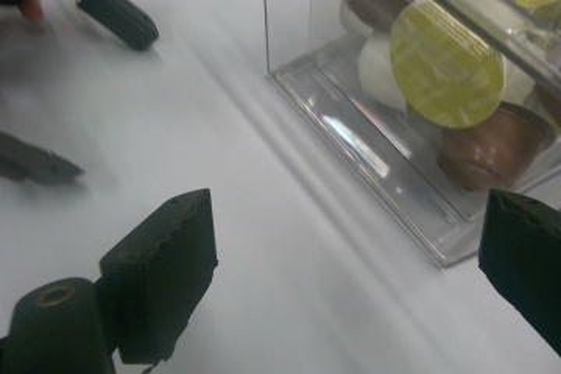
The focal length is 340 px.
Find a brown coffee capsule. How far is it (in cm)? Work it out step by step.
Location: (488, 151)
Endpoints: (454, 180), (525, 109)
Apparent size = √((525 − 454)² + (180 − 109)²) = 100 px
Physical size ≈ 4.4 cm
Distance from the camera = focal length × physical size ÷ apparent size = 340 × 4.4 ÷ 100 = 15.0 cm
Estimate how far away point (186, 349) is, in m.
0.15
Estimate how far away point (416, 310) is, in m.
0.16
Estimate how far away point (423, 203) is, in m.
0.18
